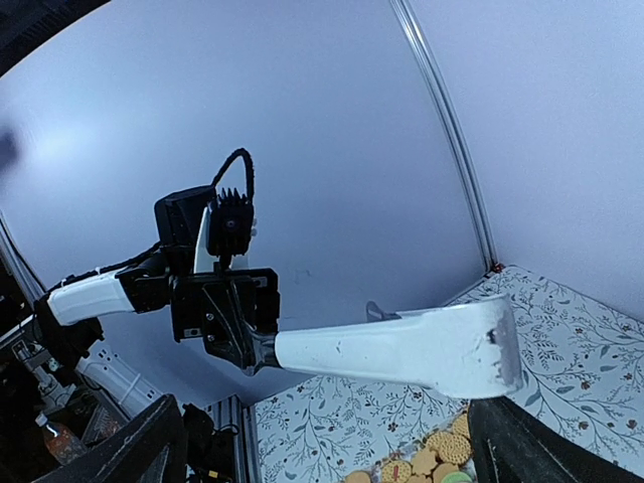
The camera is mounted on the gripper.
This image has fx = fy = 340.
Right now, the golden cookie seen at 396,468 is forty-four centimetres from the gripper tips.
